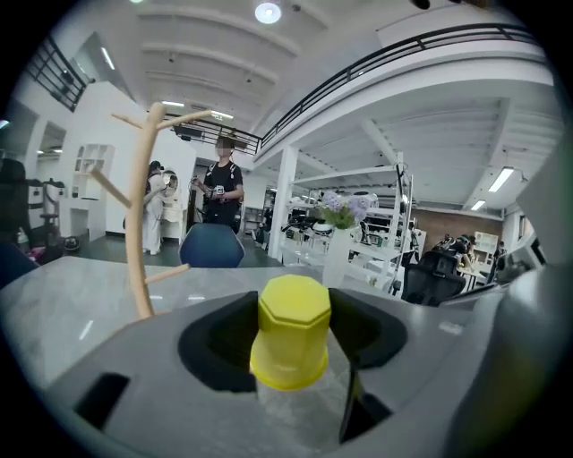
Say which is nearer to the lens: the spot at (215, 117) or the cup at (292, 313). The closer one is the cup at (292, 313).
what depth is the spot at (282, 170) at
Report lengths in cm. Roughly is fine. Roughly 264 centimeters from the viewpoint.
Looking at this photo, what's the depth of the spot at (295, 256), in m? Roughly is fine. Close to 2.47 meters.
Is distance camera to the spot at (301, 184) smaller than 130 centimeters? No
